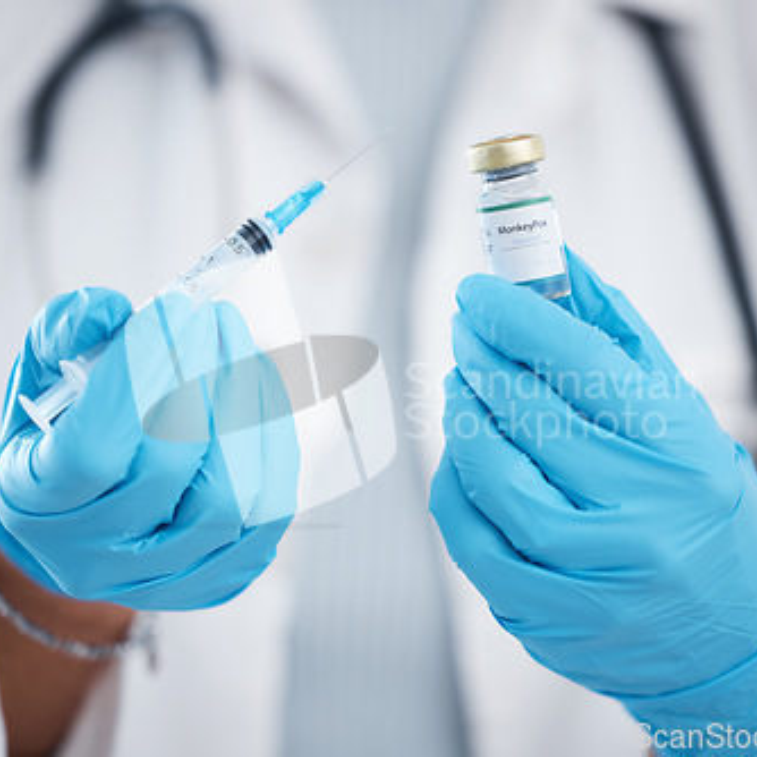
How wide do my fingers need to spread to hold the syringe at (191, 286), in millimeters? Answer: 10 millimeters
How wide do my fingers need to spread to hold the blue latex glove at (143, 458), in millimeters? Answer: 84 millimeters
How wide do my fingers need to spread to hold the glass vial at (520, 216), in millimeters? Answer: 19 millimeters
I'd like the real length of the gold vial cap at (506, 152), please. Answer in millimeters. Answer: 18 millimeters
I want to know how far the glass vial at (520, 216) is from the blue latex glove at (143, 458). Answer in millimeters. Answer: 111 millimeters
